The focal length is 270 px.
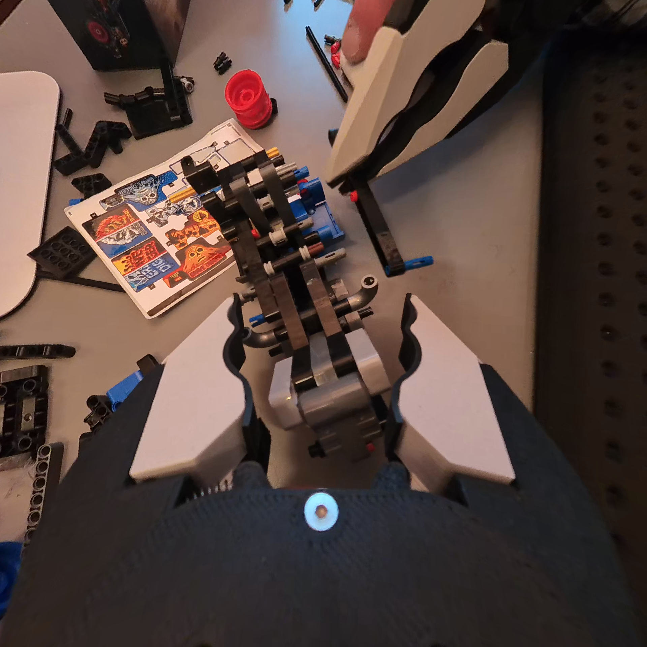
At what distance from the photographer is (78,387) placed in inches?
6.59

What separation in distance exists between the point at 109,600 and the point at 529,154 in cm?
32.3

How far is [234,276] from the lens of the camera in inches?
7.44

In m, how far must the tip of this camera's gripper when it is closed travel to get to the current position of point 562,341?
0.15

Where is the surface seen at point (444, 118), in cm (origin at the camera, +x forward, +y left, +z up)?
(14.4, -6.4, 10.9)

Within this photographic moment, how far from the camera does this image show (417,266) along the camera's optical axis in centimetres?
14.1

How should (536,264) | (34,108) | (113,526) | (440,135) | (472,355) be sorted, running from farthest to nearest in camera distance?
(34,108) > (536,264) > (440,135) > (472,355) > (113,526)

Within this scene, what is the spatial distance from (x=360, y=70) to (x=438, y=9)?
1.38 inches

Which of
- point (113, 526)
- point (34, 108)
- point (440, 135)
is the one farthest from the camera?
point (34, 108)

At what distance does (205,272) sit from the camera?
0.19 meters

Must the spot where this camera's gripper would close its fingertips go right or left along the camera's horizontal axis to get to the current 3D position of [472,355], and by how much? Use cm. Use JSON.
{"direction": "right", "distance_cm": 5.0}

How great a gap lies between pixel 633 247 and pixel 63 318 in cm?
37.4

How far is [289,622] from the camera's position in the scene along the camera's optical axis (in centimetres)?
3.8

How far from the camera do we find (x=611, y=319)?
16.2cm

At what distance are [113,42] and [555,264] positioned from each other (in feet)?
1.24

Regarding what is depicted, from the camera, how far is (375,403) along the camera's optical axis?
0.385 feet

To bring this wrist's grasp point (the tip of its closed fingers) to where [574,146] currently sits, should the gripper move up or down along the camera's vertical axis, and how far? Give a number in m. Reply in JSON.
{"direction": "up", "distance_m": 0.116}

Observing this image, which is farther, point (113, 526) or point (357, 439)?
point (357, 439)

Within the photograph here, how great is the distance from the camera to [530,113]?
0.763ft

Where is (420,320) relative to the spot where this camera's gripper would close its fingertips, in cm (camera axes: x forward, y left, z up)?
(-4.3, -3.8, -1.4)

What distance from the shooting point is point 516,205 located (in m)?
0.21

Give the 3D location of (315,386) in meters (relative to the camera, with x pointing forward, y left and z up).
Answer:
(0.099, 0.003, -0.023)

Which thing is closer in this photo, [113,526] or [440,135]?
[113,526]

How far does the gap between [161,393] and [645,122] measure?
35.7 centimetres

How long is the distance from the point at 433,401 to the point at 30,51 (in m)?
0.43

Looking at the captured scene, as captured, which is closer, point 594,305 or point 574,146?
point 594,305

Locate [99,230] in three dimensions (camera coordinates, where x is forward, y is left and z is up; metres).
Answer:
(0.187, 0.155, 0.064)
